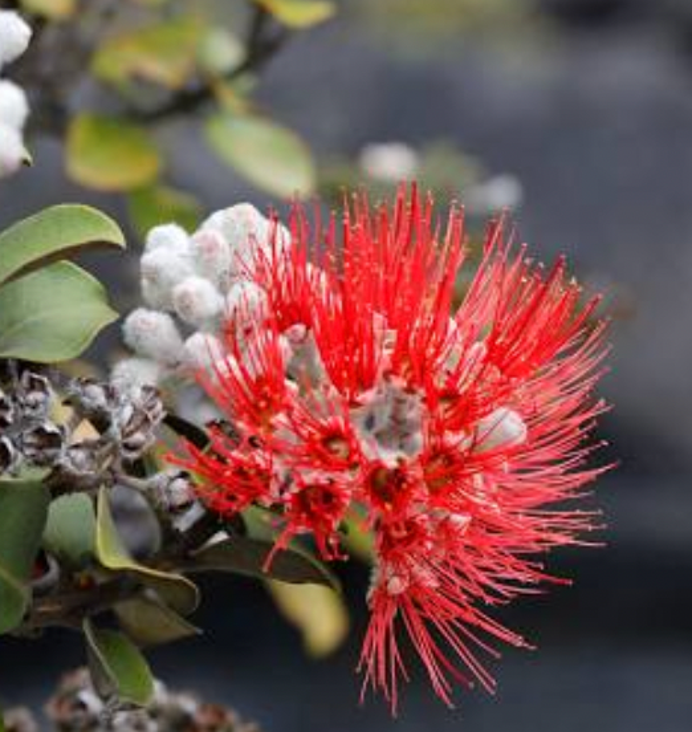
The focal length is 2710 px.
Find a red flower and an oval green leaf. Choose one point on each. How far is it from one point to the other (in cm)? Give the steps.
Red flower: pixel (414, 421), depth: about 39.1 cm
Oval green leaf: pixel (143, 573), depth: about 40.7 cm
Gap in the image plane: about 4.6 cm
Depth gap = 40.7 - 39.1 = 1.6 cm
Straight-line distance = sqrt(gap in the image plane^2 + depth gap^2) = sqrt(4.6^2 + 1.6^2) = 4.9 cm
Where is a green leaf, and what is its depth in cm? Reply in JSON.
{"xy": [256, 560], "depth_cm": 41.7}
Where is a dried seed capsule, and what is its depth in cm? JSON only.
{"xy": [137, 421], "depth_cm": 39.9}
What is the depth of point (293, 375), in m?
0.40
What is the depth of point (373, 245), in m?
0.41
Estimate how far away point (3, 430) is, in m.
0.40
